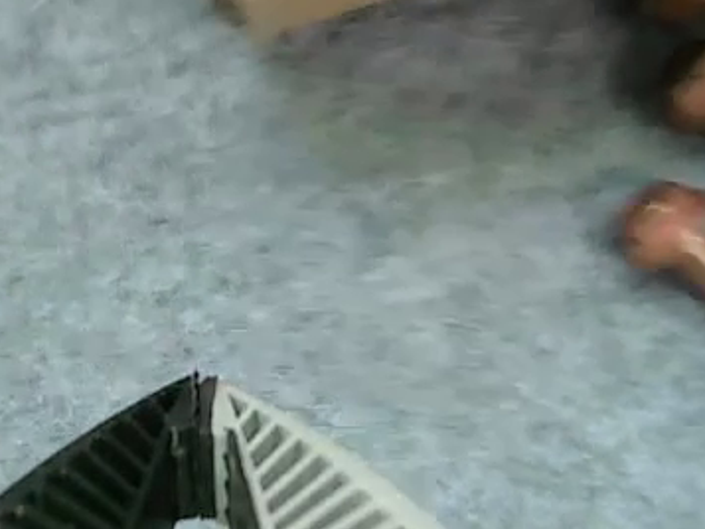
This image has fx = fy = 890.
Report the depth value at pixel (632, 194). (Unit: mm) 192 millimeters
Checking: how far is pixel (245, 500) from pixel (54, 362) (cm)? 11.1 centimeters
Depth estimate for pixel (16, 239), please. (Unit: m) 0.191 meters
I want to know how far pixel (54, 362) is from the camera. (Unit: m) 0.196 meters
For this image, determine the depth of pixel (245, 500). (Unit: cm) 10.0 centimeters
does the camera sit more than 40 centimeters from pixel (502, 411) no
